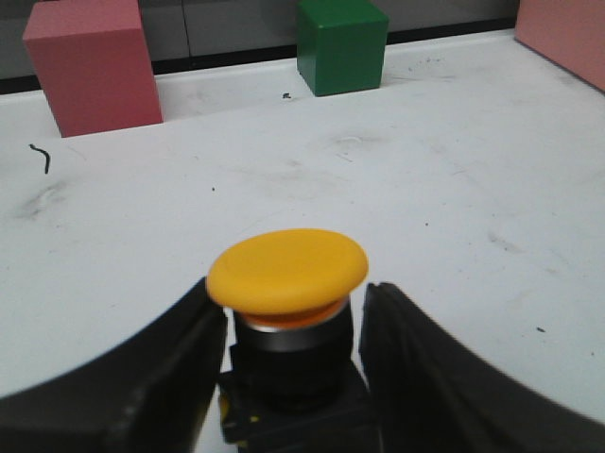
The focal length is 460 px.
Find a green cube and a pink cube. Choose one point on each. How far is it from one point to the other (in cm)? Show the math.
Green cube: pixel (341, 37), depth ≈ 29.5 cm
Pink cube: pixel (87, 47), depth ≈ 24.9 cm
Difference across the image ≈ 14.1 cm
Depth difference = 29.5 - 24.9 = 4.6 cm
Distance = sqrt(difference across the image^2 + depth difference^2) = sqrt(14.1^2 + 4.6^2) = 14.8 cm
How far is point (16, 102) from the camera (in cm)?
31.0
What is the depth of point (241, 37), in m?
0.349
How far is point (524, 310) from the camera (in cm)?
18.6
